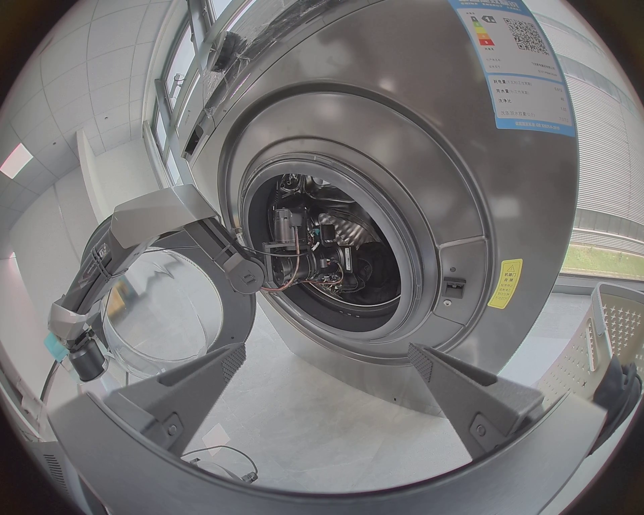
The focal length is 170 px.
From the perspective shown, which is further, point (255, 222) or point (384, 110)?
point (255, 222)

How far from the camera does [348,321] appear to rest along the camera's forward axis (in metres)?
0.326

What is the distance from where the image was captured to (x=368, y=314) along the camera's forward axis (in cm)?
31.2

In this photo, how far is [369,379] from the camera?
36.0cm

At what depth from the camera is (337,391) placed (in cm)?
47.4

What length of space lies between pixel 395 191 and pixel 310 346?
0.447m

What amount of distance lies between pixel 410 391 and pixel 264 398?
495 millimetres

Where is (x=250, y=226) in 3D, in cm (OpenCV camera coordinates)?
(-13.3, -5.7, 30.7)

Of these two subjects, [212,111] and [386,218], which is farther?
[212,111]

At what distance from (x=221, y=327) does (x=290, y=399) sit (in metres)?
0.358

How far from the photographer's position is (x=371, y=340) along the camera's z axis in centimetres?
27.0

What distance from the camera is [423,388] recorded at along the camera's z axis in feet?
0.855

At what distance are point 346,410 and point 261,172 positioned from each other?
622mm

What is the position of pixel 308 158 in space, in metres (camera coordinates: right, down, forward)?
(-0.014, -0.100, 0.163)

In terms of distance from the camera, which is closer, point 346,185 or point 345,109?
point 345,109

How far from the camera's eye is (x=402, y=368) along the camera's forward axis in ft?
0.850

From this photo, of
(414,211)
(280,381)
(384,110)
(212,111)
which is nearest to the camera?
(384,110)

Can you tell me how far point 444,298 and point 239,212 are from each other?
33.7cm

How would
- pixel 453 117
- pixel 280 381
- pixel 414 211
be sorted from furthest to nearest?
1. pixel 280 381
2. pixel 414 211
3. pixel 453 117

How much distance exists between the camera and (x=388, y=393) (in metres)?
0.355

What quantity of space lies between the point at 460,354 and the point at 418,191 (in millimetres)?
209

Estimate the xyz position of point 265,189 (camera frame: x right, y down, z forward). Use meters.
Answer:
(-0.087, -0.104, 0.250)

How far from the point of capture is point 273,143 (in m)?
0.175
